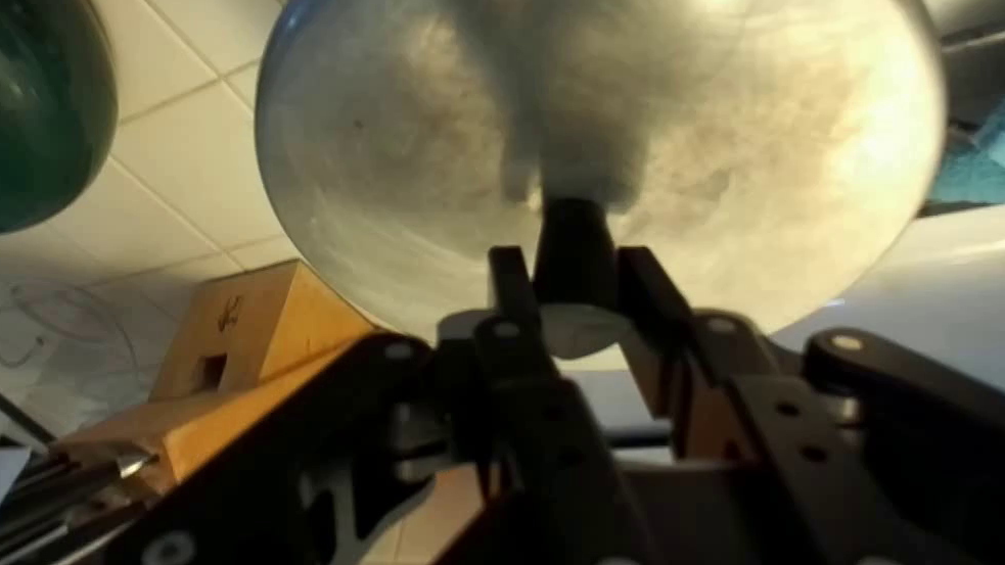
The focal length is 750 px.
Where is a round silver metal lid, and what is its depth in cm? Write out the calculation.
Location: (609, 28)
Opposite edges: (258, 95), (941, 81)
Size in pixels = √((941 - 258)² + (95 - 81)²) = 683 px
Physical size ≈ 13.4 cm
Distance from the camera = focal length · physical size / size in pixels = 750 · 13.4 / 683 = 14.7 cm
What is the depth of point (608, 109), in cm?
15.0
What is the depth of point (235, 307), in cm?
47.4
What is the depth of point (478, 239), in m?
0.18
